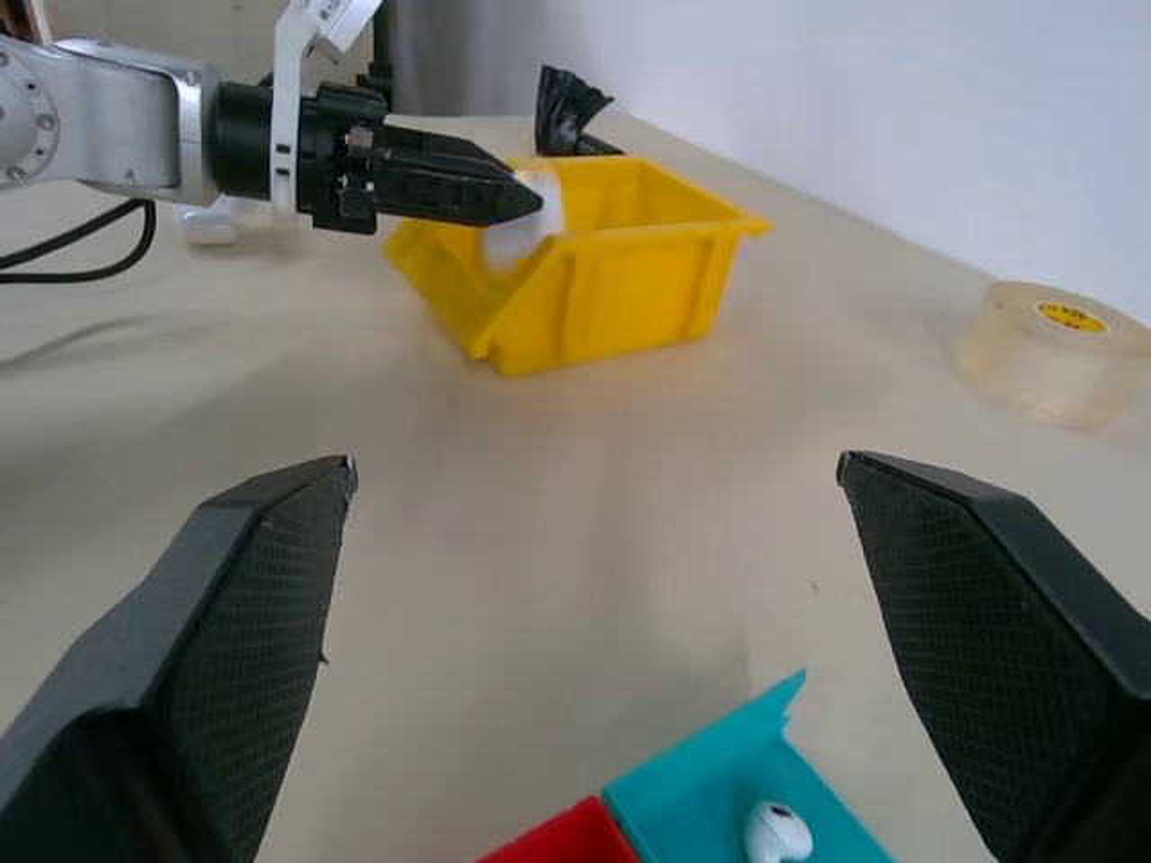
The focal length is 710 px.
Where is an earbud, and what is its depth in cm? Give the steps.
Pixel: (777, 836)
Edges: (745, 832), (808, 832)
Apparent size = 808 - 745 = 63 px
Physical size: about 1.6 cm
Distance = focal length * physical size / apparent size = 710 * 1.6 / 63 = 18.0 cm
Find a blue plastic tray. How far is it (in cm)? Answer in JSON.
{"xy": [680, 808], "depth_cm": 18.9}
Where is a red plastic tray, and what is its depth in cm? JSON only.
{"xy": [585, 835], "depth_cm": 15.9}
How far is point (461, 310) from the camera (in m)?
0.363
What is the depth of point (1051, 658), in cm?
6.2
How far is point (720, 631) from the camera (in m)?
0.253
